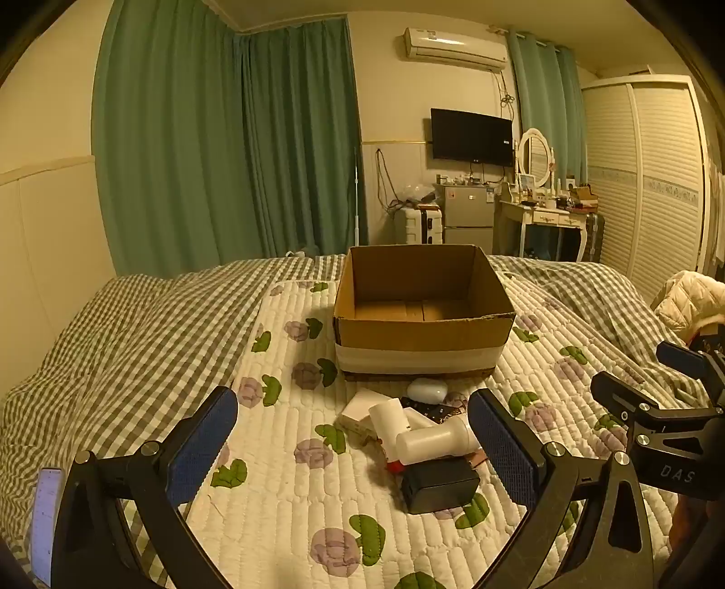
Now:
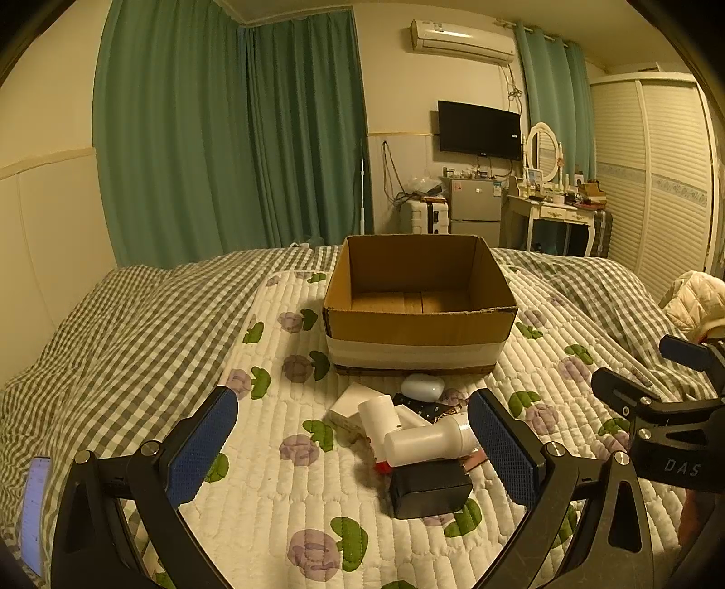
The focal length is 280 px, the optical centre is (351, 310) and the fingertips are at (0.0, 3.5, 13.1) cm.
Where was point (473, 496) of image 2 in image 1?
[480, 490]
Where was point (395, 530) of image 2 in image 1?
[409, 525]
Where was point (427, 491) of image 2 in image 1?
[438, 486]
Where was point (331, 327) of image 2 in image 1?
[341, 336]
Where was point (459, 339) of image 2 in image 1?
[461, 345]
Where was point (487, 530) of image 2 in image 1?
[495, 521]
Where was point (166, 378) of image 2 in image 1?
[179, 387]
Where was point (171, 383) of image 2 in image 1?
[185, 392]
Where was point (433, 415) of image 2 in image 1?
[439, 416]
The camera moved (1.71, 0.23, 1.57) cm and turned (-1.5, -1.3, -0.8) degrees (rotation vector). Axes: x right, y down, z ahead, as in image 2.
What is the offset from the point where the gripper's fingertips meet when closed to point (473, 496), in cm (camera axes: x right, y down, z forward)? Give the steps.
Match in image 1: (480, 490)
Lens distortion: too large to triangulate
Depth by eye: about 20.2 cm
Right of the camera: about 11.5 cm
Down from the camera: about 17.6 cm
From the fingertips = (right, down, depth) - fingertips = (11.5, 17.6, 20.2) - (0.0, 3.5, 13.1) = (11.5, 14.1, 7.1) cm
Between the fingers? no
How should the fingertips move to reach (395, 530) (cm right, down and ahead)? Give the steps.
Match in image 1: (409, 525)
Lens distortion: too large to triangulate
Depth by eye: about 18.1 cm
Right of the camera: about 3.7 cm
Down from the camera: about 18.8 cm
From the fingertips = (right, down, depth) - fingertips = (3.7, 18.8, 18.1) - (0.0, 3.5, 13.1) = (3.7, 15.3, 5.0) cm
Between the fingers? no
